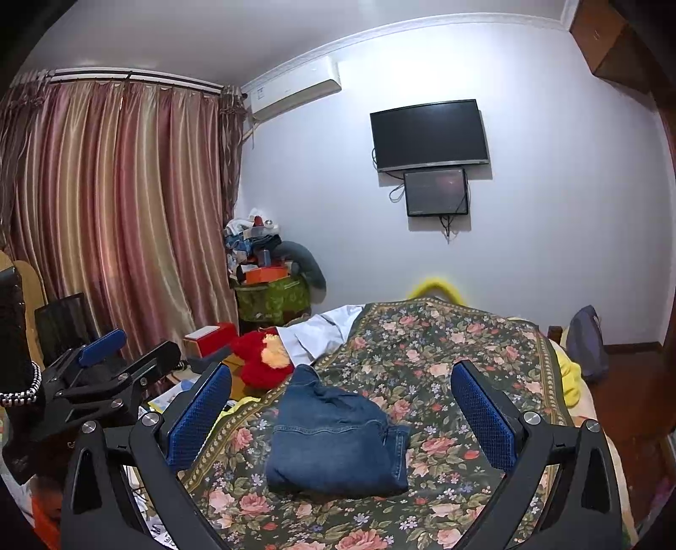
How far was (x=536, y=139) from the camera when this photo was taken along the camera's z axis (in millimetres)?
1097

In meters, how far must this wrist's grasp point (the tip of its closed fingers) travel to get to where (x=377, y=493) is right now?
0.353

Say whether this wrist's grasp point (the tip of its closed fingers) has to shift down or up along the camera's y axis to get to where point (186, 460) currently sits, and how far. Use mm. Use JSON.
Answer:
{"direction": "down", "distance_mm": 32}

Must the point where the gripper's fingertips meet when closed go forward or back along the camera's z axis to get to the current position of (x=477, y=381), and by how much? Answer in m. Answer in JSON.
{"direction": "back", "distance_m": 0.026}

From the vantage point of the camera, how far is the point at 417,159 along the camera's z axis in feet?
4.806

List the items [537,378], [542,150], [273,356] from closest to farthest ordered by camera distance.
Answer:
1. [537,378]
2. [273,356]
3. [542,150]

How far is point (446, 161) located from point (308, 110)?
1195 mm

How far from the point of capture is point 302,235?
2.066m

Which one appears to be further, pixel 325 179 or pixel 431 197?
pixel 325 179

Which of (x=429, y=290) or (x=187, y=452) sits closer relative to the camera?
(x=187, y=452)

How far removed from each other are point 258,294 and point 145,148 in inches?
57.10

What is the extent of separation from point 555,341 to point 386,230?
1.279 metres

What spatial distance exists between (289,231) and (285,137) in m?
0.825

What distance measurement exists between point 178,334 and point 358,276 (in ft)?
4.644

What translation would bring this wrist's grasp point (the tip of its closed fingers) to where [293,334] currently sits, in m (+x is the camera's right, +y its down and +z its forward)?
(-0.175, 0.144, 0.804)

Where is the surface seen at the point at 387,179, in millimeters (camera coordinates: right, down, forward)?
(314, -717, 1654)

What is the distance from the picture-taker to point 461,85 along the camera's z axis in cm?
120.8

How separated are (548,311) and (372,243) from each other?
53.34 inches

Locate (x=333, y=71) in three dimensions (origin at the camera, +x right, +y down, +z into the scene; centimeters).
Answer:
(-6.0, -160.8, 147.0)

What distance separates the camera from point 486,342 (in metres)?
0.731

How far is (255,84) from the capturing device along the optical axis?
182.2cm

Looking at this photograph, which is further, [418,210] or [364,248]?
[364,248]

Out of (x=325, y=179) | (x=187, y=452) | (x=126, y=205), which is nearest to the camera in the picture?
(x=187, y=452)

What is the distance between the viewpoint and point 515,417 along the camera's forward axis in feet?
0.244

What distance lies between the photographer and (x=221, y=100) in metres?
1.813

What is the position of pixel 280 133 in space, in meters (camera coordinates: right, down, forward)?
(-0.523, -1.312, 1.933)

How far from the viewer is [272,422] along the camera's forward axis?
51.9 cm
